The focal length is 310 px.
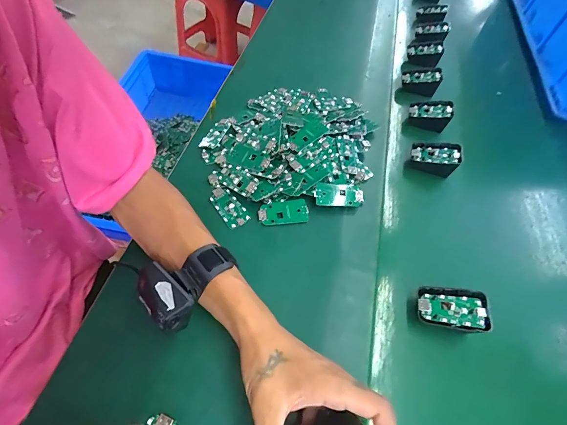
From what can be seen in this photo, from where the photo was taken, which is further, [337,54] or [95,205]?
[337,54]

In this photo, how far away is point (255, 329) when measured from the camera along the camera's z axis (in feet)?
0.88

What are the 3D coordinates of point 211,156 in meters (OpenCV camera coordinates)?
(-0.105, -0.082, 0.455)

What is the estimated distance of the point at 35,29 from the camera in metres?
0.21

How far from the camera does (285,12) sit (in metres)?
1.22

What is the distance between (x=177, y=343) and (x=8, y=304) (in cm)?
16.1

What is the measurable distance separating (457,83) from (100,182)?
0.83 metres

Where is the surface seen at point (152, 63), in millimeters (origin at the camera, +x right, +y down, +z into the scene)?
(-444, -505, 1056)

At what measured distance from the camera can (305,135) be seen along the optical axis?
0.45 meters

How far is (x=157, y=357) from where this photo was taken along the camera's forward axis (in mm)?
311

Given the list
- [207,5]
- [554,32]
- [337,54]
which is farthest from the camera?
[207,5]

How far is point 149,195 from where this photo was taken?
33.1 centimetres

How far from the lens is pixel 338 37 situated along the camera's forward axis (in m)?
1.02

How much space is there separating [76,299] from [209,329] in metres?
0.21

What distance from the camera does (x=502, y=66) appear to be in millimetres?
754

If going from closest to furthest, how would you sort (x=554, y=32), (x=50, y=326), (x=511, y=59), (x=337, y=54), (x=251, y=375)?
(x=251, y=375) < (x=50, y=326) < (x=554, y=32) < (x=511, y=59) < (x=337, y=54)

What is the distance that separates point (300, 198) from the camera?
0.41m

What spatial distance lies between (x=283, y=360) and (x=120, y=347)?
0.568 ft

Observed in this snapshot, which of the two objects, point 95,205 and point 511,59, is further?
point 511,59

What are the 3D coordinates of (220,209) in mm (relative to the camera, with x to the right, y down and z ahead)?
(-82, -4, 407)

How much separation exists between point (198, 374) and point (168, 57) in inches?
40.52

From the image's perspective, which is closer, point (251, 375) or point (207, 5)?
point (251, 375)

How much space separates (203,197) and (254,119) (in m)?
0.16
